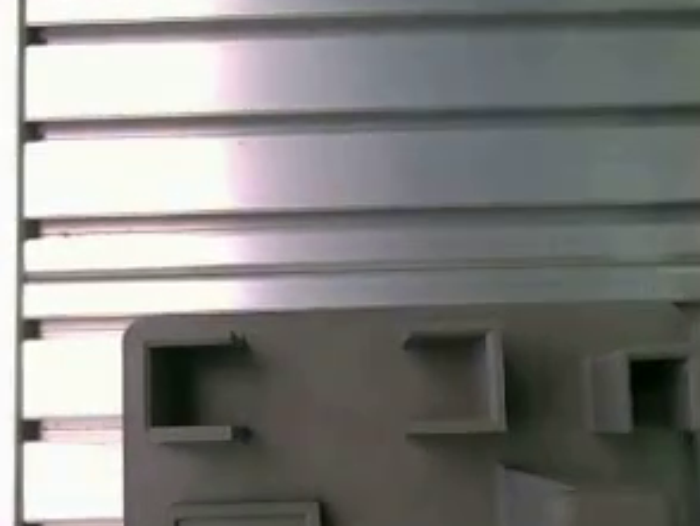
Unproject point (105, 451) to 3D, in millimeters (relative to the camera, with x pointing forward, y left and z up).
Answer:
(363, 95, -73)

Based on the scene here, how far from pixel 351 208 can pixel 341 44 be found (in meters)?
0.067

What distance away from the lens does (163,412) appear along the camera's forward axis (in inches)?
13.15

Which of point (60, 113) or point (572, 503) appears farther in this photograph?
point (60, 113)

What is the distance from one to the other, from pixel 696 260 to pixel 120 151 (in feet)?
0.764

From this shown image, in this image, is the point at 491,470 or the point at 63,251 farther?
the point at 63,251

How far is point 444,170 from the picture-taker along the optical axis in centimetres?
38.0

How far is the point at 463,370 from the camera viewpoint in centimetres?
36.0

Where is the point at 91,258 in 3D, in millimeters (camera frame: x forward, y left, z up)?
(376, 103, 1)

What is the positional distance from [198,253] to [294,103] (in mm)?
71

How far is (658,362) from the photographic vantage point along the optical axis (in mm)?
333

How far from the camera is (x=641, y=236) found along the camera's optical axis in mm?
376

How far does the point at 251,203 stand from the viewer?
14.91 inches

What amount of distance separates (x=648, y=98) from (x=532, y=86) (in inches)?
1.85

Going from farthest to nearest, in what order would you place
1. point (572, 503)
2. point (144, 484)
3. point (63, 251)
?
point (63, 251) → point (144, 484) → point (572, 503)

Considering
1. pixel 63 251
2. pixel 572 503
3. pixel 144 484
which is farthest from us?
pixel 63 251

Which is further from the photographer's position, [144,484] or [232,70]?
[232,70]

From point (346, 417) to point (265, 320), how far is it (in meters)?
0.049

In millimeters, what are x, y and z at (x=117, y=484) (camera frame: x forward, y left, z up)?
(361, 90, -86)

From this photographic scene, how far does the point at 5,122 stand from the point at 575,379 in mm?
247

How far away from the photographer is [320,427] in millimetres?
357

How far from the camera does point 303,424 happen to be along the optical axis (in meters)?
0.357

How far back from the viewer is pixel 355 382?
36.0 cm
